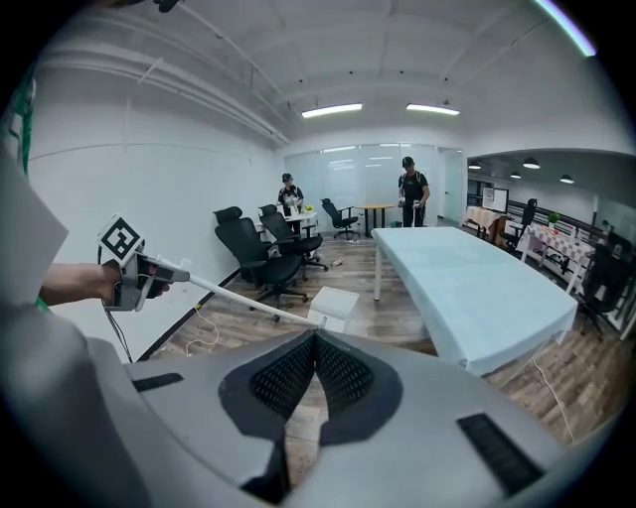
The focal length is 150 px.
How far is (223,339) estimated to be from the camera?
1.218 meters

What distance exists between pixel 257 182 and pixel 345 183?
2.243 metres

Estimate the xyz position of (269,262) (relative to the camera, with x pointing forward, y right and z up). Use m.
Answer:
(1.630, -0.523, -0.046)

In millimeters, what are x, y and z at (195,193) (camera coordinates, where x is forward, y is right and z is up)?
(1648, -1675, 891)

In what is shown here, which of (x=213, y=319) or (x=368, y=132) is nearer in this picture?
(x=213, y=319)

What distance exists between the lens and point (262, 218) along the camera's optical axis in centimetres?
198.6

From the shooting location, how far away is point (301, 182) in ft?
12.930

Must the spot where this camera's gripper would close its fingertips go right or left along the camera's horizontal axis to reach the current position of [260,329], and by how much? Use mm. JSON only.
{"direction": "left", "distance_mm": 533}

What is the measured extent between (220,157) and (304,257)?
224.6 cm

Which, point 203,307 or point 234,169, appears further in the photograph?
point 234,169

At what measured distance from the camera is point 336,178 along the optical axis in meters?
3.768

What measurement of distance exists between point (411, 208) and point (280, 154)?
3688 mm

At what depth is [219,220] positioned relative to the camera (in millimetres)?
1357

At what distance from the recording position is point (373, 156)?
11.126 ft

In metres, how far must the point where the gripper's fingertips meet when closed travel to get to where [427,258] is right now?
0.803

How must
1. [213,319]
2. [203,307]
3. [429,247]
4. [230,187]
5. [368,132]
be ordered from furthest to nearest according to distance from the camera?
[368,132] > [230,187] > [203,307] > [213,319] > [429,247]

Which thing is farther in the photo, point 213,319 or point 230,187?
point 230,187

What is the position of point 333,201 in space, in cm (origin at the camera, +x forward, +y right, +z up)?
(401.0, 46.3, 157.3)

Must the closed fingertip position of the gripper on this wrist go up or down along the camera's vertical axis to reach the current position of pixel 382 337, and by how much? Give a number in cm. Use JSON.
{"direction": "down", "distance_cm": 59.7}

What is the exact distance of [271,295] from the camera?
5.375 feet

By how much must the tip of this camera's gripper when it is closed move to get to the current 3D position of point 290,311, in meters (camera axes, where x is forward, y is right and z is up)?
(1.429, -0.270, -0.508)

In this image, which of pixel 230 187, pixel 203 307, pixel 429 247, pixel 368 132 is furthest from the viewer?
pixel 368 132

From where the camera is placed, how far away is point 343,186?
3.814 metres

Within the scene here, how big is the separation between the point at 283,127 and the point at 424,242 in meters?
4.670

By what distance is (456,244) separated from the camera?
0.771 meters

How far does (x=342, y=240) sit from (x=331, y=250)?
654 mm

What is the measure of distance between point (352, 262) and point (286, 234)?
1.123 metres
